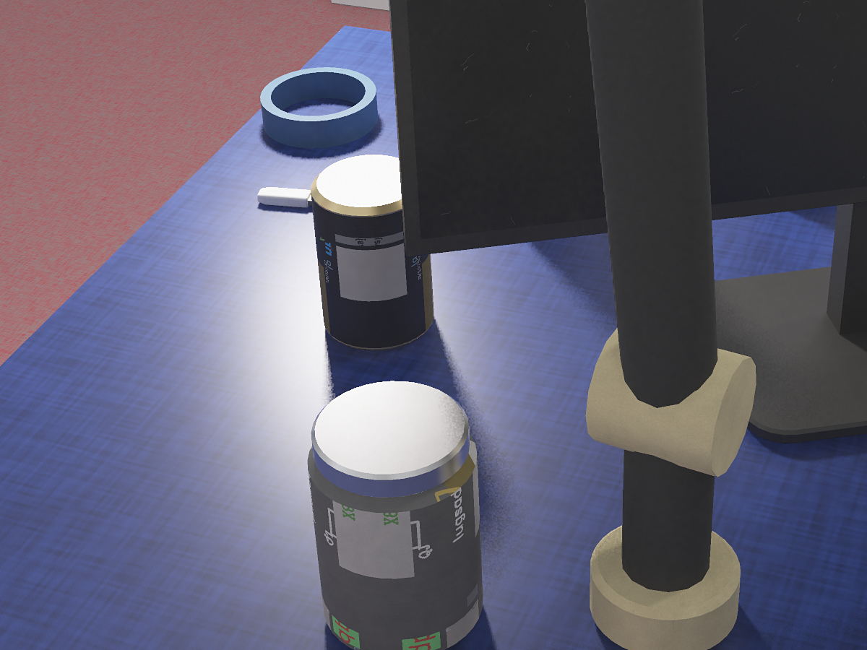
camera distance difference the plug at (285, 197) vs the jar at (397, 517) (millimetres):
446
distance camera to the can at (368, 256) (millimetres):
1107
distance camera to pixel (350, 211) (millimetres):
1092
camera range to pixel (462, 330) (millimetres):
1168
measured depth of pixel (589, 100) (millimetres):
993
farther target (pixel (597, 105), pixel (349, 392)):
pixel (349, 392)
